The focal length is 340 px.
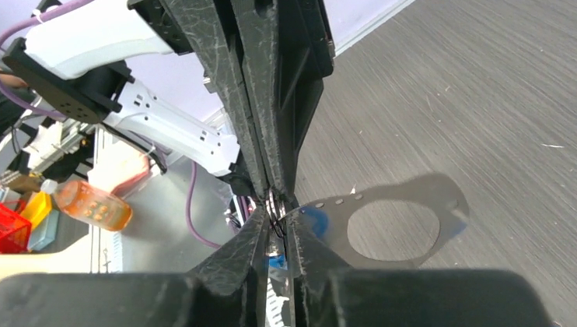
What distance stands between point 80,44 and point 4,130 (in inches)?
19.02

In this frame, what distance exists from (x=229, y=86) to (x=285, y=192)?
51 mm

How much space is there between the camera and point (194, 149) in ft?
1.69

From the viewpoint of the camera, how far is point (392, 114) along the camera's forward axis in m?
0.63

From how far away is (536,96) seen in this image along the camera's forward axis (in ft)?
1.71

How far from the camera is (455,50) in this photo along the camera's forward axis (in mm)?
628

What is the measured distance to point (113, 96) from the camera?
0.44 metres

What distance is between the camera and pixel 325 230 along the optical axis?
1.894ft

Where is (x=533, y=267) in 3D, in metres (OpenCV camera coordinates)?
(0.310, 0.132, 0.421)

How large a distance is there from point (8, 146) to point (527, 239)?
2.965ft

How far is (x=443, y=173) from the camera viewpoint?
1.747 ft

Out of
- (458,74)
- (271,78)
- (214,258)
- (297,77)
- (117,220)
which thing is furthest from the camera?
(117,220)

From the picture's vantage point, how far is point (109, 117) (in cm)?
43.6

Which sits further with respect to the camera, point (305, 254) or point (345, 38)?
point (345, 38)

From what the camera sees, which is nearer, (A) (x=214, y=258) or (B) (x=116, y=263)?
(A) (x=214, y=258)

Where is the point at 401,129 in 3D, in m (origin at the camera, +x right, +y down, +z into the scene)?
(0.202, -0.060, 0.605)

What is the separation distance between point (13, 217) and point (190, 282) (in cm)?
322.1
